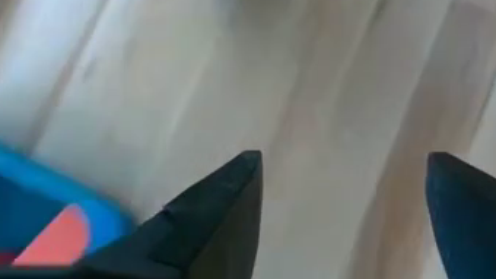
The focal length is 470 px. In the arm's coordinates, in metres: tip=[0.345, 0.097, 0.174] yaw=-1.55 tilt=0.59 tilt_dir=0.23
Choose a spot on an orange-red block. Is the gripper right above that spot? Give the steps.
Orange-red block: pixel (59, 235)
Spot straight below the gripper: (370, 192)
Error right in the picture ≈ -0.183 m
Error up in the picture ≈ -0.025 m
Picture right, in the arm's axes = (cos(yaw), sin(yaw)) = (cos(-1.55), sin(-1.55)) = (0.021, -1.000)
Picture up, in the arm's axes = (-sin(yaw), cos(yaw)) = (1.000, 0.021)
Move = error right × picture right + error up × picture up = -0.183 × (0.021, -1.000) + (-0.025) × (1.000, 0.021) = (-0.029, 0.182) m
Goal = tip + move = (0.345, 0.097) + (-0.029, 0.182) = (0.316, 0.279) m
Distance to move = √((-0.029)² + 0.182²) = 0.184 m
Lined up (within 0.02 m)? 0.184 ≥ 0.02, so no
